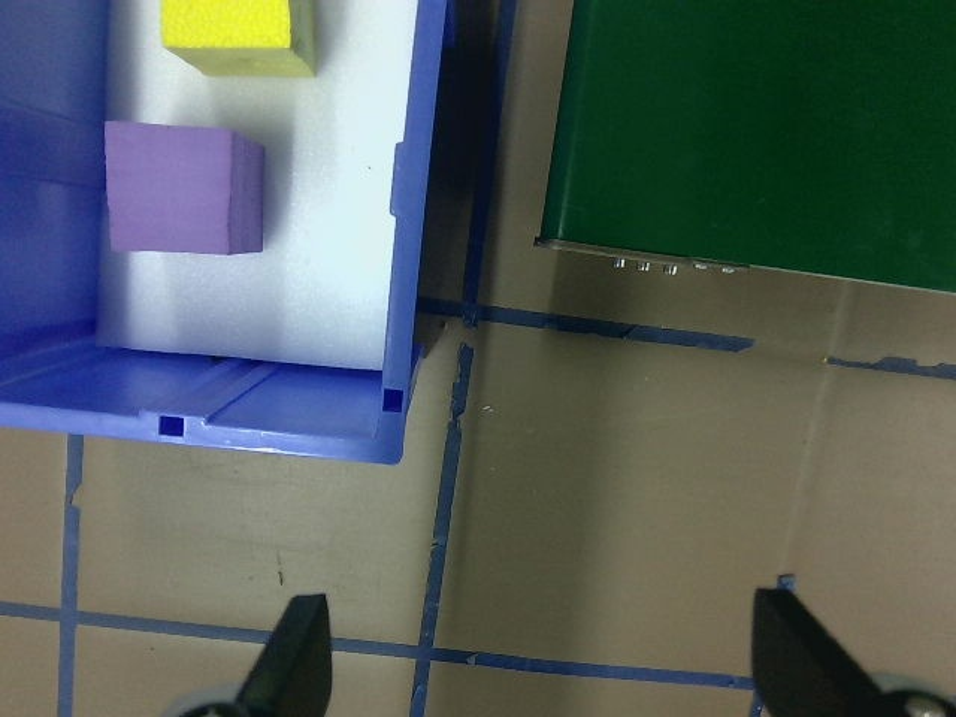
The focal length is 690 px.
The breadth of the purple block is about 7.5 centimeters.
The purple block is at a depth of 32.8 centimeters.
